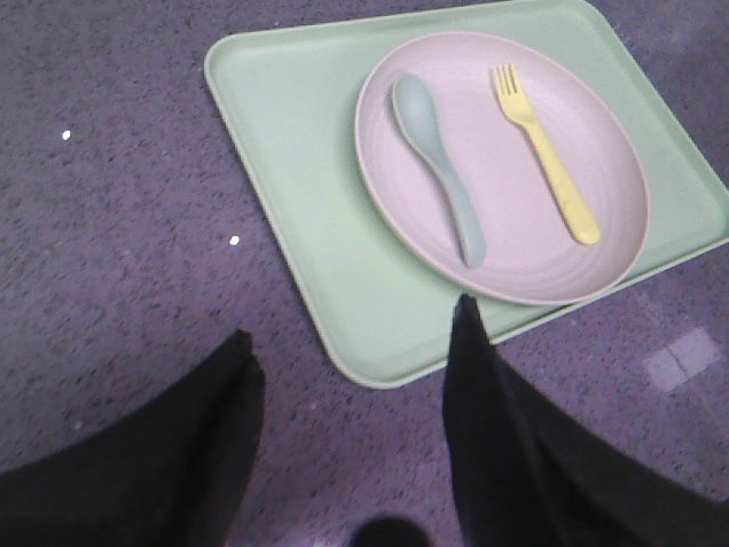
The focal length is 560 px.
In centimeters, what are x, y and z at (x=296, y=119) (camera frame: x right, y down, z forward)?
(-4.8, -10.8, 39.0)

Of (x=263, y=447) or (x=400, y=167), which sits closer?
(x=263, y=447)

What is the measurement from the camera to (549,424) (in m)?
0.08

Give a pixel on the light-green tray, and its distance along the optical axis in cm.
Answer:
(302, 170), 37.6 cm

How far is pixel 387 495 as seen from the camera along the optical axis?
31.5 centimetres

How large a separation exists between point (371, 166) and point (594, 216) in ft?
0.59

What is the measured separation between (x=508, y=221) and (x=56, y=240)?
0.29 metres

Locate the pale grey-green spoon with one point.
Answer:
[438, 165]

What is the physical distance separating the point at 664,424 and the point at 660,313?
82 millimetres

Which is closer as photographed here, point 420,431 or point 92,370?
point 92,370

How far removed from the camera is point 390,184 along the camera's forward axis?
15.12 inches

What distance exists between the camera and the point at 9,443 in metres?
0.28

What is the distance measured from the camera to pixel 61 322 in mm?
301

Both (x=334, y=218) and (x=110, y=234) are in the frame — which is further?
(x=334, y=218)

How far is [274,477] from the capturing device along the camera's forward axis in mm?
302

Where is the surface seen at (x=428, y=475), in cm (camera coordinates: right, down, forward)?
(3.6, 11.4, 32.5)

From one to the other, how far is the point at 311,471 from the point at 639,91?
0.44 m

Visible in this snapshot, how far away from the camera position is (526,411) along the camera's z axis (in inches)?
3.49

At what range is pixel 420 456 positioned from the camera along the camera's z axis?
32.7 centimetres
